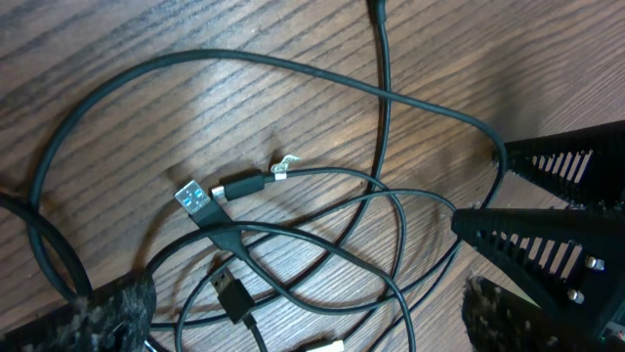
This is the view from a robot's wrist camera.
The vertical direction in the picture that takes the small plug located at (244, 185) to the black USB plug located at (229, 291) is down.
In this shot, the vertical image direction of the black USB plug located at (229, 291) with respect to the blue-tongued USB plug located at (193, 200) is down.
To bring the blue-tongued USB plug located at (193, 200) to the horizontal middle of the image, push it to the right.
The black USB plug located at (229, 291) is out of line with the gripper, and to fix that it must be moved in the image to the right.
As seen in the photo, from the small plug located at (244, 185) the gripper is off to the right.
